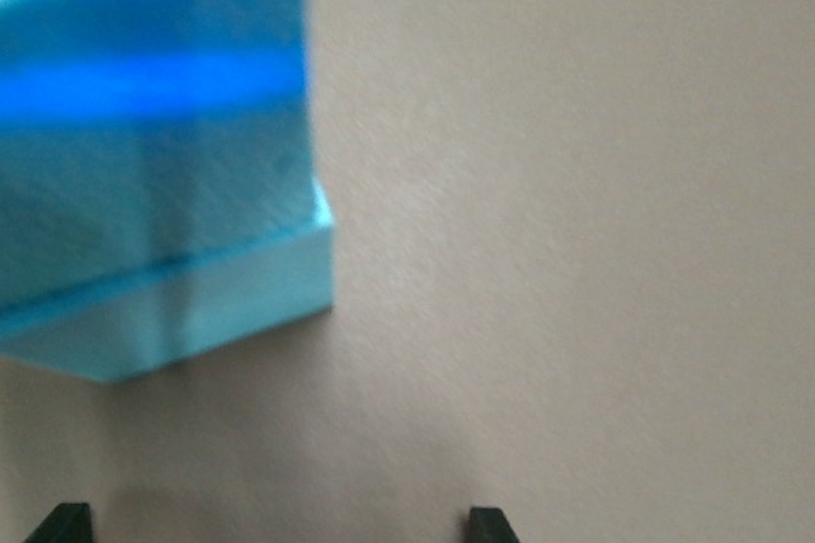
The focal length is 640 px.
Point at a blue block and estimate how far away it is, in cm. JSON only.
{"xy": [117, 327], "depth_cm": 11.5}
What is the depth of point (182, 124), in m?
0.065
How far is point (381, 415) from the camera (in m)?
0.157
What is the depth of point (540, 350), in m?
0.161
